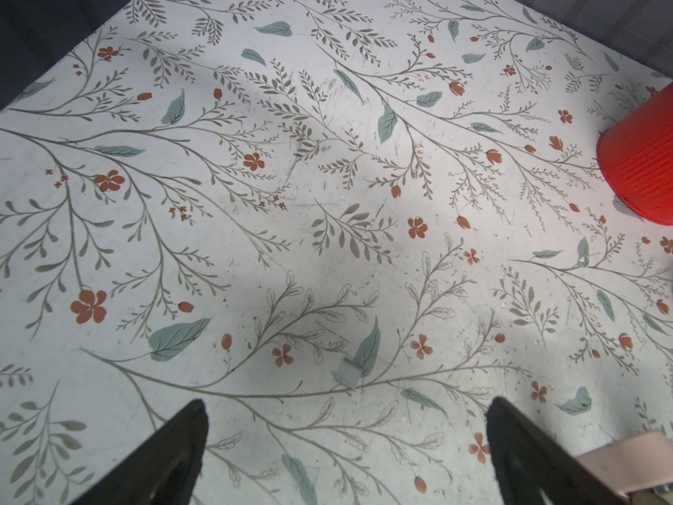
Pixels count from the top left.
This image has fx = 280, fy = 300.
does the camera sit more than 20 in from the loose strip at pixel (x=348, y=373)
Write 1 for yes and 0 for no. 0
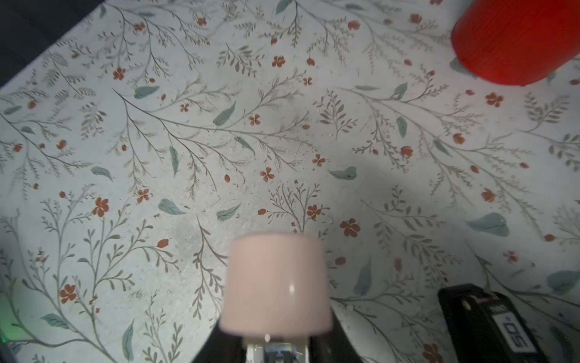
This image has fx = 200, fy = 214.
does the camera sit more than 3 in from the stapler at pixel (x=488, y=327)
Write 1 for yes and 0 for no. 1
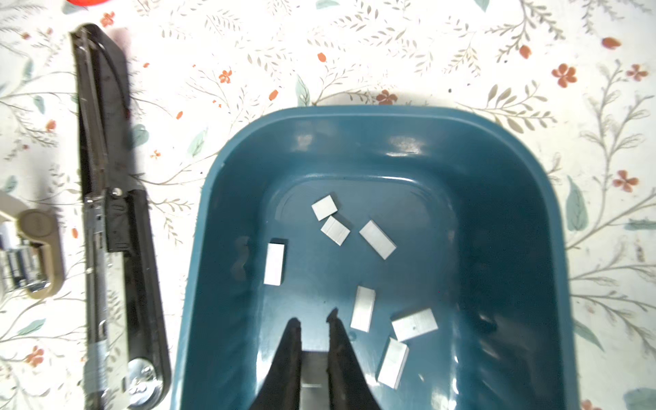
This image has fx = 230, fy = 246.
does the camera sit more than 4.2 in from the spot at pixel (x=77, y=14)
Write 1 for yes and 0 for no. 1
